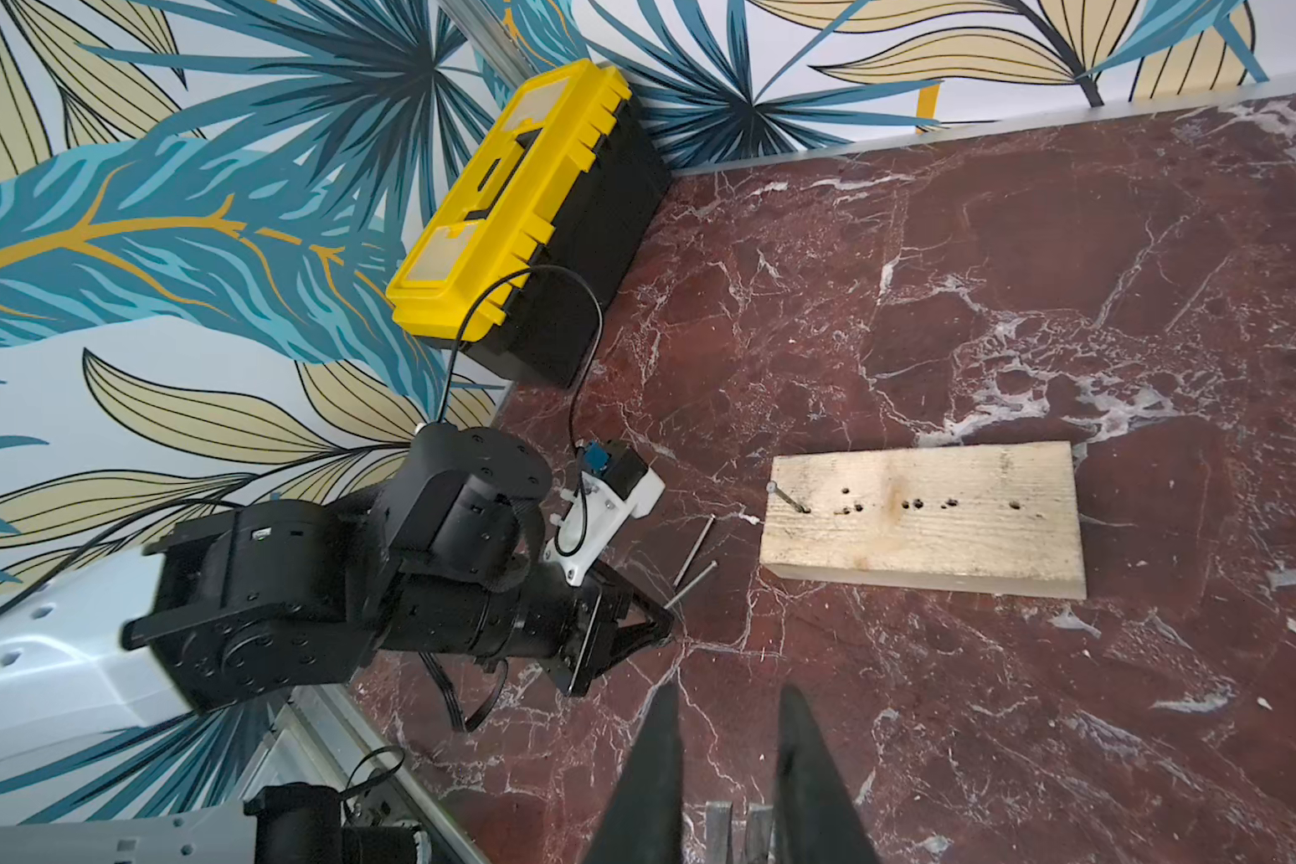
the wooden block camera distance ... 354 millimeters
the wooden block maximum length ... 200 millimeters
